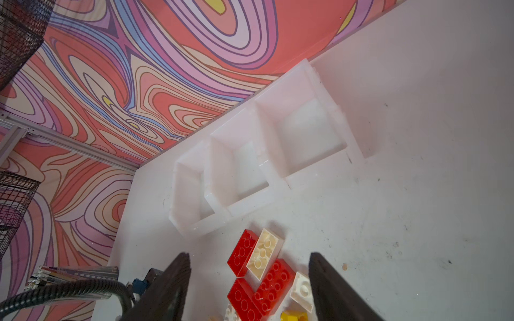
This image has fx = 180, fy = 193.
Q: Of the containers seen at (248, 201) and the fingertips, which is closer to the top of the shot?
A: The containers seen at (248, 201)
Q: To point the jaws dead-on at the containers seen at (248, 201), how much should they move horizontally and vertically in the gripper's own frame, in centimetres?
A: Right: 1 centimetre, then down: 11 centimetres
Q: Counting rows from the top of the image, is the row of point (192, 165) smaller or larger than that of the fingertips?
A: Smaller
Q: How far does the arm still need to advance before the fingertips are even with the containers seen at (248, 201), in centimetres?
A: Roughly 19 centimetres
